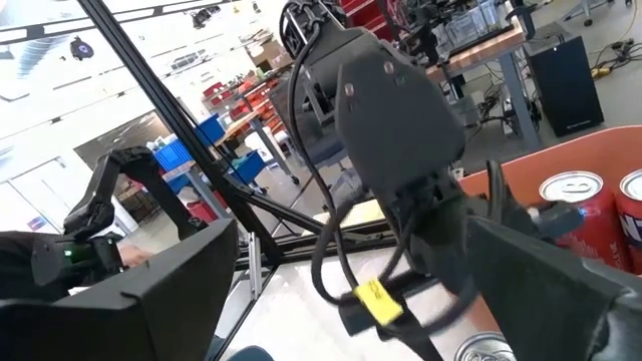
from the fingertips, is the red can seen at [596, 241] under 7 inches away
No
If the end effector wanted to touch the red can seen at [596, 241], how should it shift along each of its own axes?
Right: 10.9 inches, down: 4.8 inches, forward: 7.7 inches
